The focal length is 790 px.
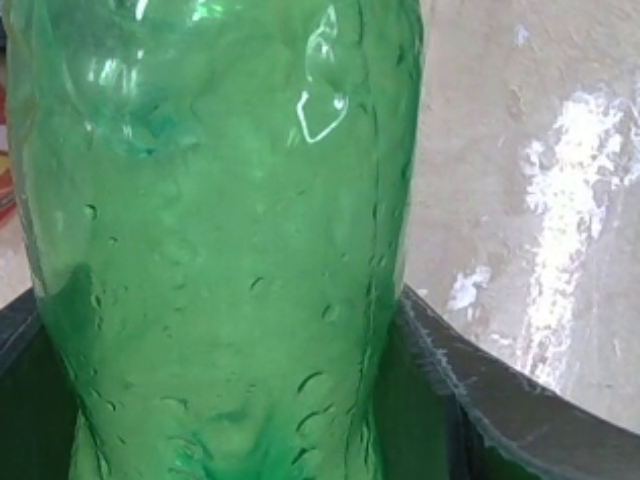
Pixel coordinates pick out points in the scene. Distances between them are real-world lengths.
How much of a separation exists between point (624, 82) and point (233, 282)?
269mm

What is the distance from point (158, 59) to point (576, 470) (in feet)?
0.18

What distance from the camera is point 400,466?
114 mm

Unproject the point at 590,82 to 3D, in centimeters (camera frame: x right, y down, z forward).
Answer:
(10.8, -6.4, 31.8)

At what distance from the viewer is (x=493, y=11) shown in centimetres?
32.6

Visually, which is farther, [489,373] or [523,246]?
[523,246]

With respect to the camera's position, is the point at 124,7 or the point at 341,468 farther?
the point at 341,468

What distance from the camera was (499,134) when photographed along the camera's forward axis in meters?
0.32

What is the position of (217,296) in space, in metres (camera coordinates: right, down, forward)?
(-0.012, 0.007, 0.094)

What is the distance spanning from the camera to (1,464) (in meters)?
0.10

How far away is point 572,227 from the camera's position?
0.31m

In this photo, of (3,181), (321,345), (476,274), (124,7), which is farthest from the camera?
(476,274)

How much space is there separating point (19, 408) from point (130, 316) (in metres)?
0.02

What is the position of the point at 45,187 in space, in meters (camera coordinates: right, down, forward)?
(-0.033, -0.006, 0.094)

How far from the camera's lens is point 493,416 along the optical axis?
0.09 m

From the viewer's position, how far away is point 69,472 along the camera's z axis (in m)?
0.13

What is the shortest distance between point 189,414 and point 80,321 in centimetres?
1.8

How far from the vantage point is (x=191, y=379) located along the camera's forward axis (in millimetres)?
99

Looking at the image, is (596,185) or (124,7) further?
(596,185)

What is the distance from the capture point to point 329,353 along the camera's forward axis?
4.08 inches

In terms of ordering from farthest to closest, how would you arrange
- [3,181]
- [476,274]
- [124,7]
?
[476,274]
[3,181]
[124,7]
